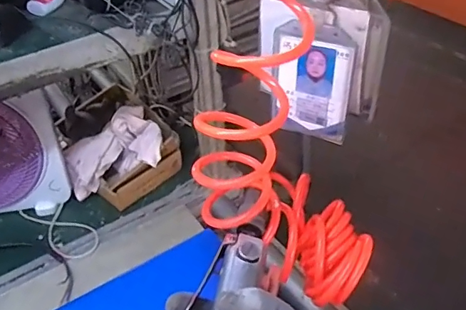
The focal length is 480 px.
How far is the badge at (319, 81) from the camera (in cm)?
45.4
